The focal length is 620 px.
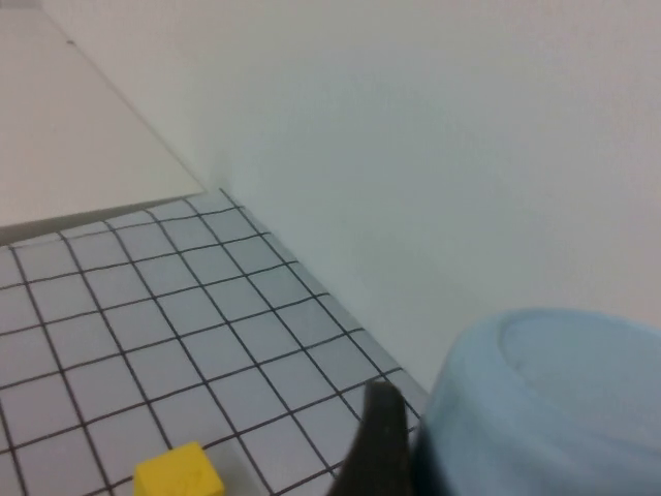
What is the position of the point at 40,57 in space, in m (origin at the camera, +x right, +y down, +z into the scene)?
(-0.340, -0.240, 0.762)

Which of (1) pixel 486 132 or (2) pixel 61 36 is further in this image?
(2) pixel 61 36

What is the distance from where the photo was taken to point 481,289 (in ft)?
1.19

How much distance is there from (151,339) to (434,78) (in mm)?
250

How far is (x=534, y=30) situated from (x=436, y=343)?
0.20 m

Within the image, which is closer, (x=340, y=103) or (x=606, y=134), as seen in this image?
(x=606, y=134)

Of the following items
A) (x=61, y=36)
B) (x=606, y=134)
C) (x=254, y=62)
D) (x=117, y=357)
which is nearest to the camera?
(x=606, y=134)

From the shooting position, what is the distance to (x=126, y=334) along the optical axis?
0.43 m

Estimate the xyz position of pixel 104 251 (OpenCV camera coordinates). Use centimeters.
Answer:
(-17.2, -0.3, 49.5)

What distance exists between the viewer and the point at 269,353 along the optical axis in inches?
17.14

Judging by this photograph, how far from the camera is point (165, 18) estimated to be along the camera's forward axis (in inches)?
22.78

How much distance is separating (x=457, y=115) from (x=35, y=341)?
0.984ft

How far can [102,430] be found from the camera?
36.5 centimetres

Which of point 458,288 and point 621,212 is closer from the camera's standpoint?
point 621,212

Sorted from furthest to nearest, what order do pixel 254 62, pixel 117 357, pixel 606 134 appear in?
pixel 254 62 → pixel 117 357 → pixel 606 134

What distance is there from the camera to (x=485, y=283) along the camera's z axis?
0.36 m

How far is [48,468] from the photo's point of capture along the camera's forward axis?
0.34 meters

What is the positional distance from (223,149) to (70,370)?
245mm

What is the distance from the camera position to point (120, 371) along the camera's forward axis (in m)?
0.40

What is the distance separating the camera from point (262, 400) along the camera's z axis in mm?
402

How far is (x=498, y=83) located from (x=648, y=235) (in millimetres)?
103

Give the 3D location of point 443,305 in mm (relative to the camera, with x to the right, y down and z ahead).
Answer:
(76, 31, 390)

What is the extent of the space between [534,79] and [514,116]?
0.02 metres
